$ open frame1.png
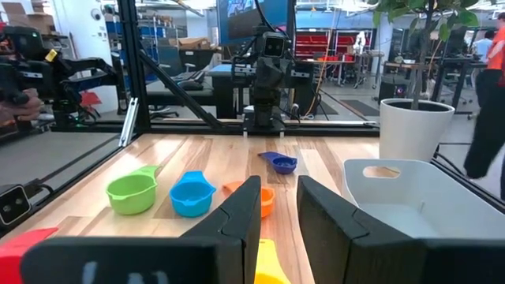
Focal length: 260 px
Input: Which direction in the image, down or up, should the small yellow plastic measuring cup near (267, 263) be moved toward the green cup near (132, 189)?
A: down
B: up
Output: B: up
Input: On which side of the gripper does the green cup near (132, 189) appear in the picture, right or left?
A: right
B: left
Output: B: left
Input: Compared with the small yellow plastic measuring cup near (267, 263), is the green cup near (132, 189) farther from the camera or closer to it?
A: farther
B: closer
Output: A: farther
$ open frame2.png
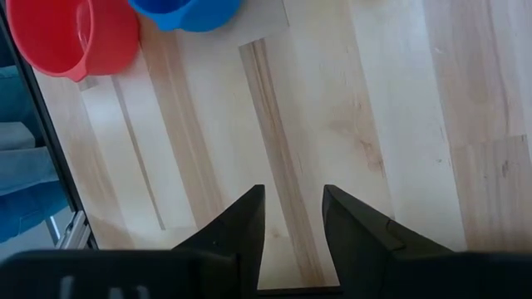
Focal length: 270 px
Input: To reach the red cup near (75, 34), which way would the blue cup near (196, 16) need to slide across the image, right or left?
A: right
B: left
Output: B: left
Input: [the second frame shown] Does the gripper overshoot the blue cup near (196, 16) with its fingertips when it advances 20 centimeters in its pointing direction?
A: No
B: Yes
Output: B: Yes
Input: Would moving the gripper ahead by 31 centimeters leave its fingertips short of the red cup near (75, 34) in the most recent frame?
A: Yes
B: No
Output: B: No
